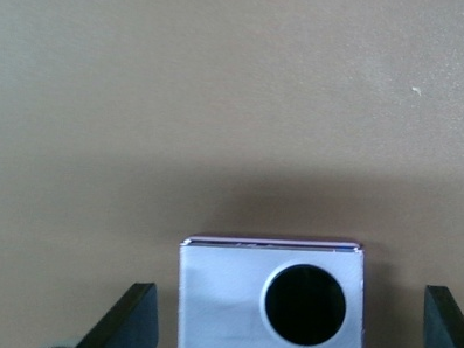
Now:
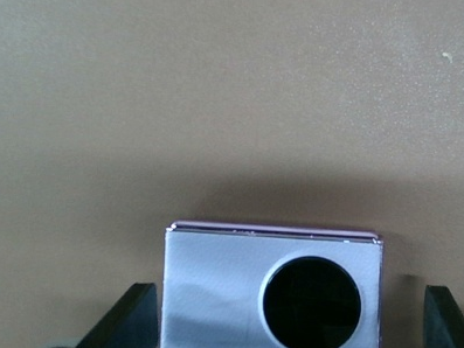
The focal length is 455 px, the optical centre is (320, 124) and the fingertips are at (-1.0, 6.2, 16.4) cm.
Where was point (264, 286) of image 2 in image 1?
[265, 290]
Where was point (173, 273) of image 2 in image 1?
[188, 281]
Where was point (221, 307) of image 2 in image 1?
[229, 308]
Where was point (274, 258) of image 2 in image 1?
[272, 266]
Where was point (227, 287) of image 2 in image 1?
[234, 292]
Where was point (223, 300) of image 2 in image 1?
[231, 302]
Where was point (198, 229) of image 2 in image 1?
[208, 243]
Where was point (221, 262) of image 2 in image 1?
[228, 270]
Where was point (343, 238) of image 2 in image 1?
[330, 249]
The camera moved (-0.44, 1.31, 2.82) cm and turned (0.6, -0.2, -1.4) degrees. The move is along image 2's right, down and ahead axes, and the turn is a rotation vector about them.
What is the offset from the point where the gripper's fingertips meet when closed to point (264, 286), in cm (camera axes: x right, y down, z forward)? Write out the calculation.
Same point in image 1: (265, 290)
Lens distortion: small
Without the rotation = (265, 290) rotated by (-0.6, 0.2, 1.4) degrees = (262, 294)
Disparity in y = 294 − 286 = 8 px, too small to triangulate
Depth by eye ≈ 15.0 cm
Right of the camera = (x − centre x) × depth ÷ focal length = (264 − 320) × 15.0 ÷ 455 = -1.8 cm
Down from the camera = (y − centre y) × depth ÷ focal length = (286 − 124) × 15.0 ÷ 455 = 5.3 cm
Offset = (right, down, depth) − fingertips = (-1.8, 5.3, 15.0) − (-1.0, 6.2, 16.4) = (-0.8, -0.9, -1.4) cm
Between the fingers? yes
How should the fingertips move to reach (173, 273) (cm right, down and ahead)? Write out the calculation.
Same point in image 1: (188, 281)
Lens distortion: small
Without the rotation = (188, 281) rotated by (-0.6, 0.2, 1.4) degrees = (185, 283)
Disparity in x = 185 − 173 = 12 px
Pixels from centre = 185 − 320 = -135 px
Depth = (focal length × move right − pixels from centre × move ahead) ÷ disparity = (455 × (-0.44) − (-135) × 2.82) ÷ 12 = (-200.2 − (-380.7)) ÷ 12 = 180.5 ÷ 12 = 15.0 cm
Right of the camera = (x − centre x) × depth ÷ focal length = (173 − 320) × 15.0 ÷ 455 = -4.8 cm
Down from the camera = (y − centre y) × depth ÷ focal length = (273 − 124) × 15.0 ÷ 455 = 4.9 cm
Offset = (right, down, depth) − fingertips = (-4.8, 4.9, 15.0) − (-1.0, 6.2, 16.4) = (-3.8, -1.3, -1.4) cm
Between the fingers? maybe
